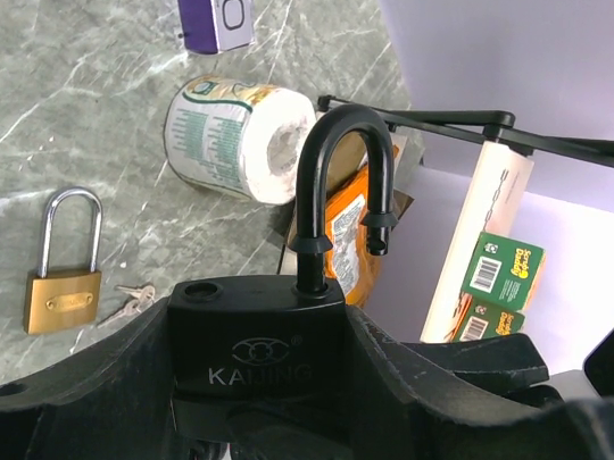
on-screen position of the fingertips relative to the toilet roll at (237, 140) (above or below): Below
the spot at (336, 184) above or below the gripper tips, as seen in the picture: Above
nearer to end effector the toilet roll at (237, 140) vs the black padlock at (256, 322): The black padlock
